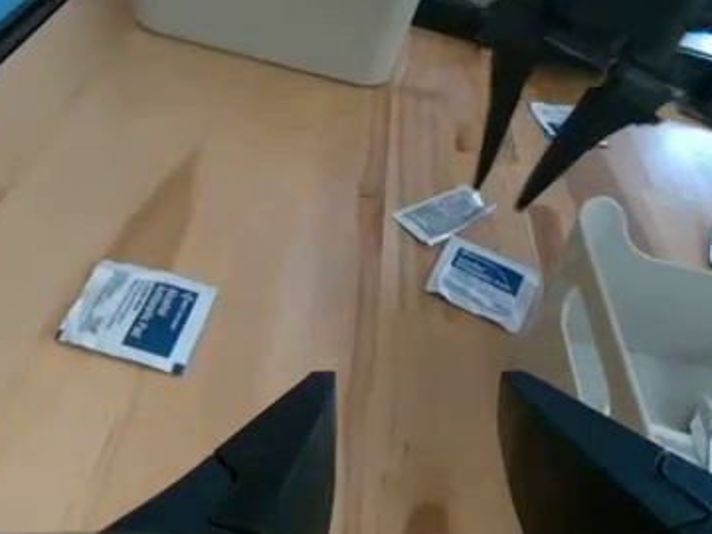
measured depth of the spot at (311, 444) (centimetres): 8
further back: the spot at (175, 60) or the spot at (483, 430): spot at (175, 60)
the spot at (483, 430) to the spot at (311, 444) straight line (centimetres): 20
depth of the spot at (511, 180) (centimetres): 41
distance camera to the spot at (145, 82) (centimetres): 39
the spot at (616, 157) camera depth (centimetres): 46
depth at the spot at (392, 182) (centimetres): 38
